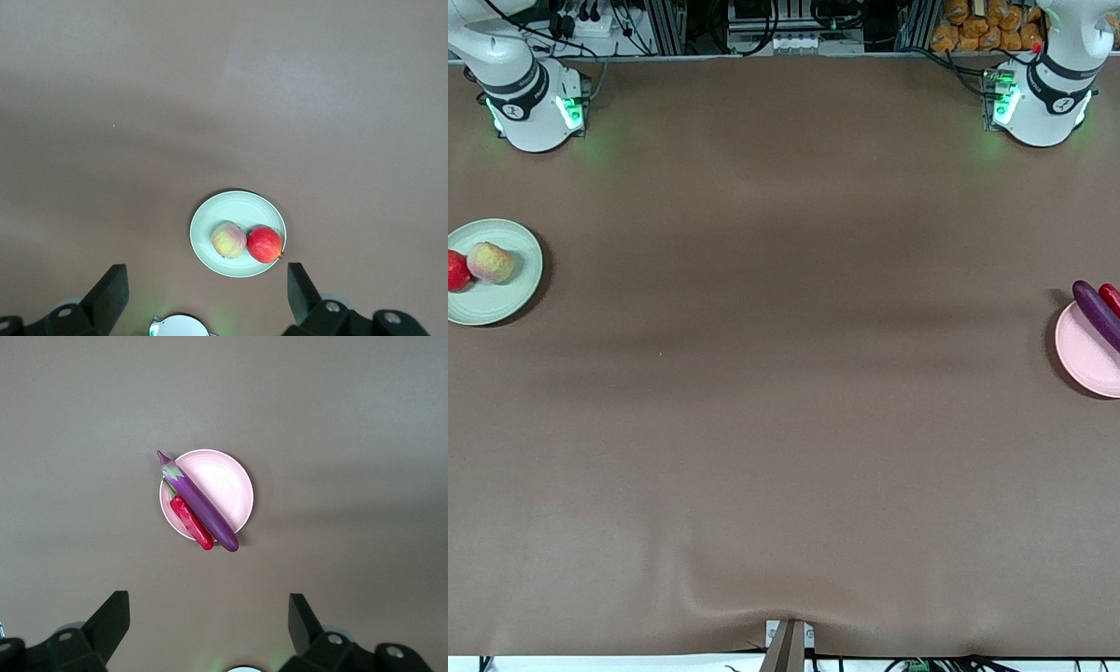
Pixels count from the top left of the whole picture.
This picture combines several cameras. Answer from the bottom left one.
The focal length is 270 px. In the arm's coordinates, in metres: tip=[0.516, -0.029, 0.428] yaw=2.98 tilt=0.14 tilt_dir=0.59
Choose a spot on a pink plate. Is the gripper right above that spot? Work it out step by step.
Pink plate: at (223, 480)
Where the gripper would land: (240, 500)
Error right in the image ≈ -0.038 m
Error up in the image ≈ 0.042 m
Image right, in the arm's axes = (cos(yaw), sin(yaw)) = (cos(2.98), sin(2.98)) = (-0.987, 0.161)
Image up, in the arm's axes = (-sin(yaw), cos(yaw)) = (-0.161, -0.987)
Move = error right × image right + error up × image up = -0.038 × (-0.987, 0.161) + 0.042 × (-0.161, -0.987) = (0.031, -0.048) m
Target = tip + move = (0.516, -0.029) + (0.031, -0.048) = (0.547, -0.077) m
Distance to move = √(0.031² + (-0.048)²) = 0.057 m
Lined up (within 0.02 m)? 0.057 ≥ 0.02, so no
